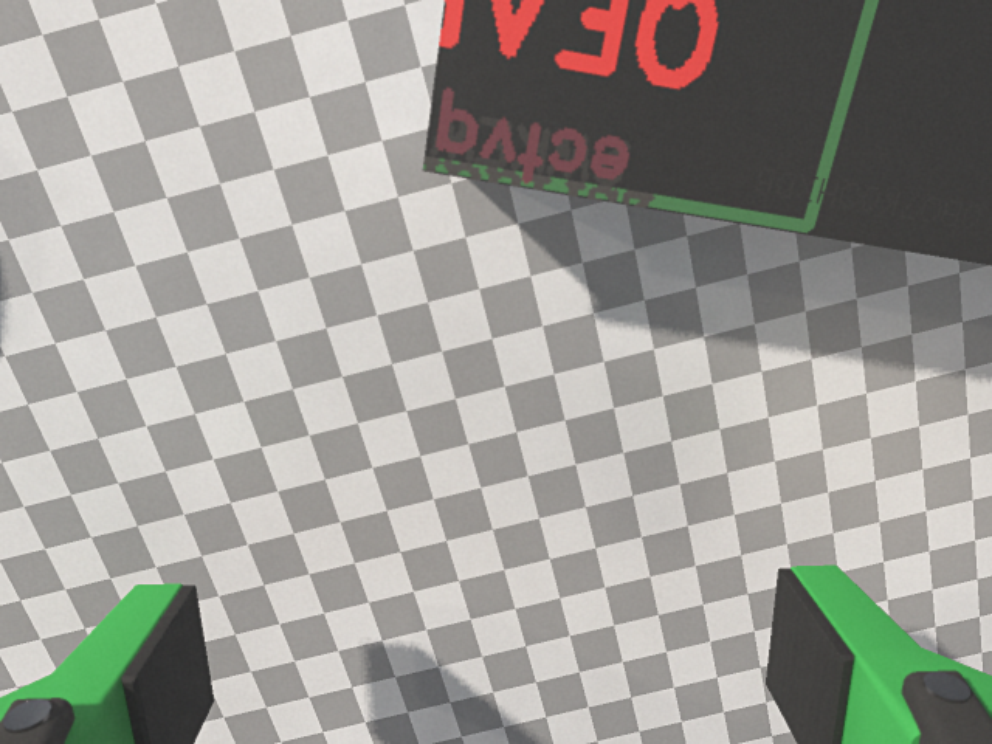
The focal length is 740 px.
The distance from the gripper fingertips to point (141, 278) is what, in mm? 80 mm
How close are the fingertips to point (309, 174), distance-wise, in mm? 77 mm
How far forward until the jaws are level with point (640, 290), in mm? 24 mm
